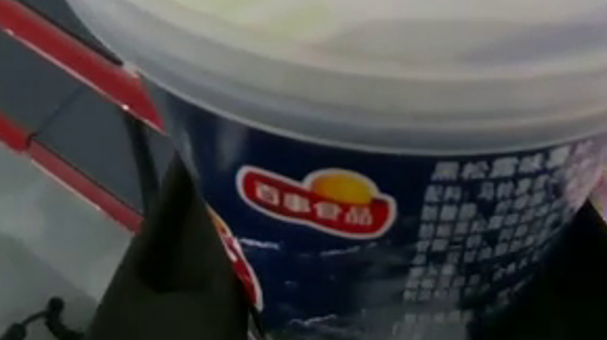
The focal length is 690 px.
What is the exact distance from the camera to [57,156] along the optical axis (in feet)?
3.59

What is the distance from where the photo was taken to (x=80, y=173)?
3.571 ft

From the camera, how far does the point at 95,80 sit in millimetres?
731

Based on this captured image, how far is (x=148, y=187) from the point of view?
3.501 feet

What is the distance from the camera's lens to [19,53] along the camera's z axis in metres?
1.14
